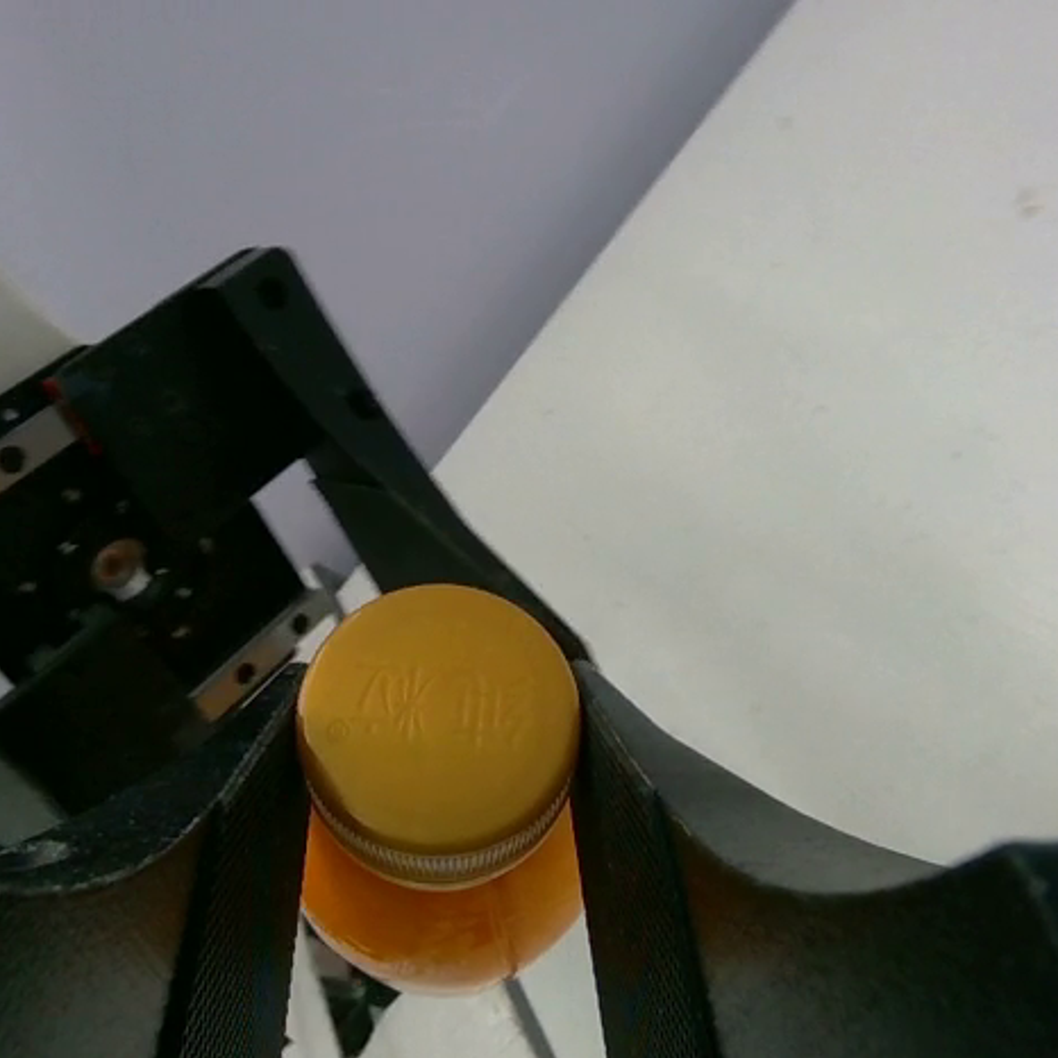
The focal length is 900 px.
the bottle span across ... 1.3 inches.
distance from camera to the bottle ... 4.9 inches.
